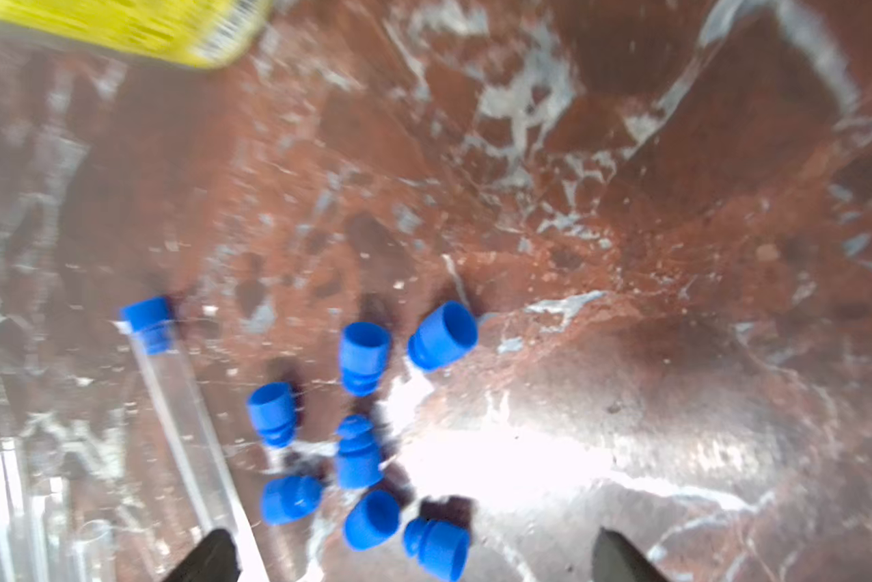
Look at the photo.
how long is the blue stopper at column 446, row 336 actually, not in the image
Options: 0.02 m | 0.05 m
0.02 m
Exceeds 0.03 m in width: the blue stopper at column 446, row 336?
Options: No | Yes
No
